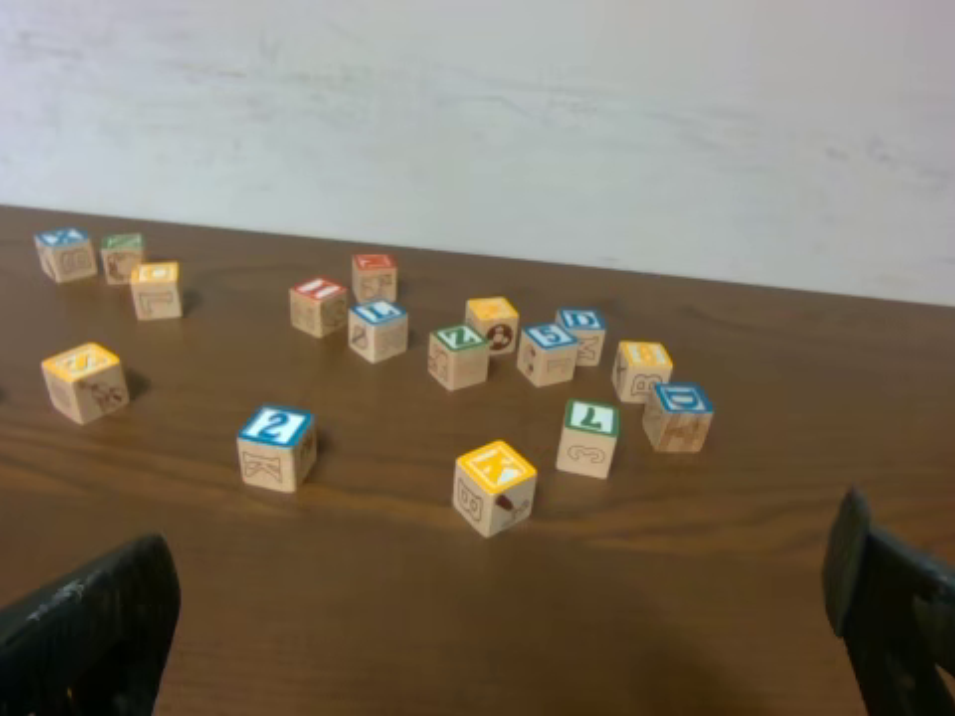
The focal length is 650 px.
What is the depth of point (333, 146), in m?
0.578
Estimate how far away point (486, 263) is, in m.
0.608
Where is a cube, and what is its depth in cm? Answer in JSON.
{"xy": [277, 434], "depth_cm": 32.4}
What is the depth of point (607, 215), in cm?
60.3
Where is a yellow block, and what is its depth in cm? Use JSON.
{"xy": [88, 358], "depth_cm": 36.2}
